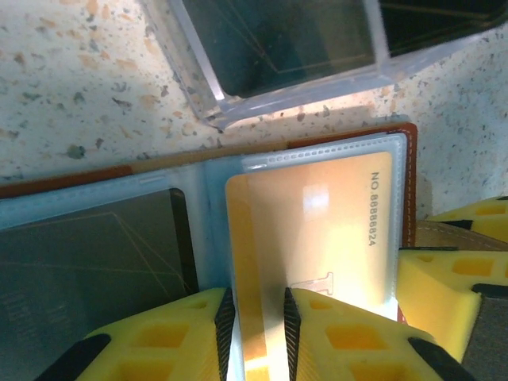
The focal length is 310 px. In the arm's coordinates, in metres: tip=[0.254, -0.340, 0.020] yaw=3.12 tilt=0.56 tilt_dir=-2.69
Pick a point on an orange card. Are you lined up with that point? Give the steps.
Orange card: at (317, 230)
Spot straight below the gripper: (258, 303)
Offset right in the picture ≈ 0.018 m
Offset up in the picture ≈ 0.022 m
Picture right, in the arm's axes = (cos(yaw), sin(yaw)) = (cos(3.12), sin(3.12)) = (-1.000, 0.022)
Picture up, in the arm's axes = (-sin(yaw), cos(yaw)) = (-0.022, -1.000)
Move = offset right · picture right + offset up · picture up = 0.018 · (-1.000, 0.022) + 0.022 · (-0.022, -1.000) = (-0.018, -0.022) m
Goal = tip + move = (0.254, -0.340) + (-0.018, -0.022) = (0.236, -0.362) m
Distance to move = √((-0.018)² + (-0.022)²) = 0.028 m
Lined up (within 0.02 m)? 0.028 ≥ 0.02, so no
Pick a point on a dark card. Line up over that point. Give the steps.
Dark card: at (87, 255)
Spot straight below the gripper: (258, 303)
Offset right in the picture ≈ -0.043 m
Offset up in the picture ≈ 0.024 m
Picture right, in the arm's axes = (cos(yaw), sin(yaw)) = (cos(3.12), sin(3.12)) = (-1.000, 0.022)
Picture up, in the arm's axes = (-sin(yaw), cos(yaw)) = (-0.022, -1.000)
Move = offset right · picture right + offset up · picture up = -0.043 · (-1.000, 0.022) + 0.024 · (-0.022, -1.000) = (0.042, -0.025) m
Goal = tip + move = (0.254, -0.340) + (0.042, -0.025) = (0.296, -0.365) m
Distance to move = √(0.042² + (-0.025)²) = 0.049 m
Lined up before moving (within 0.02 m)? 0.049 ≥ 0.02, so no
